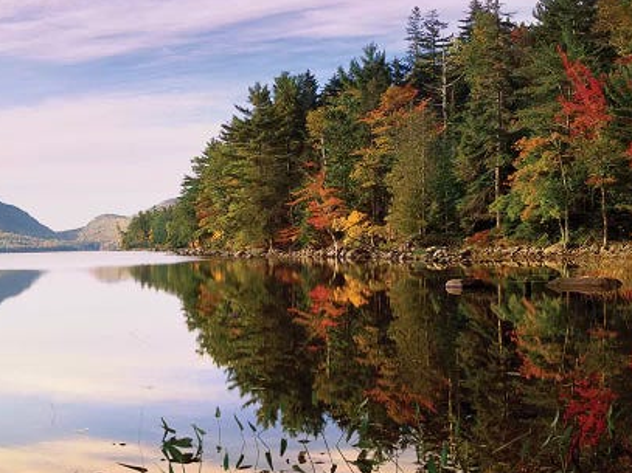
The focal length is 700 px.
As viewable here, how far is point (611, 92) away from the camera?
4709 cm

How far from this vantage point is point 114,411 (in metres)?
11.1

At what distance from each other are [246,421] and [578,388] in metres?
5.62

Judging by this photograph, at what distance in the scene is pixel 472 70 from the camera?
199 ft

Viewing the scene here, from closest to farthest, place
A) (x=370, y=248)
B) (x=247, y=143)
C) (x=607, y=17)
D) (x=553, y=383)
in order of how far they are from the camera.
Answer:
1. (x=553, y=383)
2. (x=607, y=17)
3. (x=370, y=248)
4. (x=247, y=143)

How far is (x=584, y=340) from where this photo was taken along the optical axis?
16522mm

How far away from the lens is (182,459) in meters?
6.15

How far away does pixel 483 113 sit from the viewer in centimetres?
5754

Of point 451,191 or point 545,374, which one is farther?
point 451,191

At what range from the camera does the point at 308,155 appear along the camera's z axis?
77988mm

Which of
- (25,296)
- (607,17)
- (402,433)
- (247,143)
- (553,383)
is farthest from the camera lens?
(247,143)

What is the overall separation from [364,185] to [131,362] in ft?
164

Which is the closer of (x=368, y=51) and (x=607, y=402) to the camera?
(x=607, y=402)

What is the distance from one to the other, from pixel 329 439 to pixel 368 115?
59.8 m

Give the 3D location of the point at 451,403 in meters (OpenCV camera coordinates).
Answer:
(2.11, 2.63, 10.96)

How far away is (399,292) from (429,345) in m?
13.3

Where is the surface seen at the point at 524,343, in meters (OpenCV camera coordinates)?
(4.86, 2.53, 16.59)

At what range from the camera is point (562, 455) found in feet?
26.3

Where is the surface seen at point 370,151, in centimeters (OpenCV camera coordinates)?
(485, -769, 6406)

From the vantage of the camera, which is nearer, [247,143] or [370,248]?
[370,248]

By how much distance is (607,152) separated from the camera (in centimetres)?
4501

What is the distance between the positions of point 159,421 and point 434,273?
31276 mm

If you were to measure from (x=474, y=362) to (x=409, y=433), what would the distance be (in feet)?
17.9
